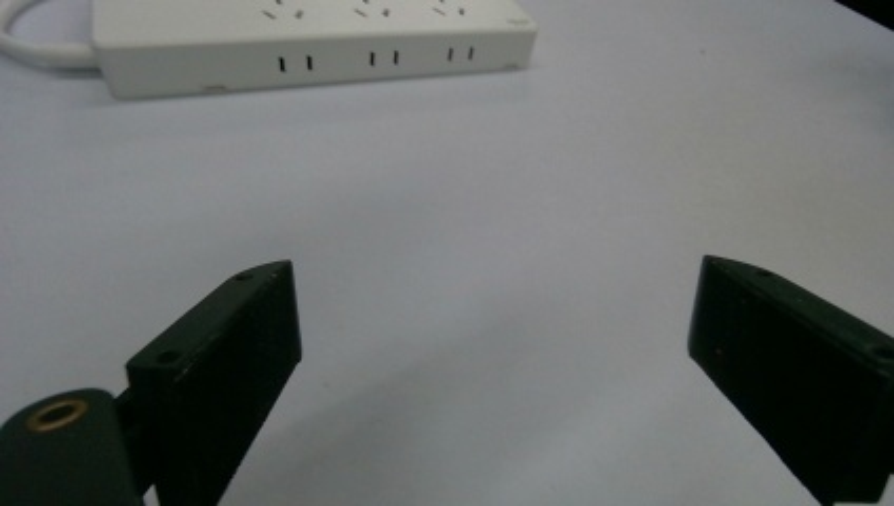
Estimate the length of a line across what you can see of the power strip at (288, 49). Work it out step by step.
True size ≈ 21.0 cm
Edges: (93, 49), (530, 49)
Size in the image = 530 - 93 = 437 px
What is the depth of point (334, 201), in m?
0.18
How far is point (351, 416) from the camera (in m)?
0.14
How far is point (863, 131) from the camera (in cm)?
30.9
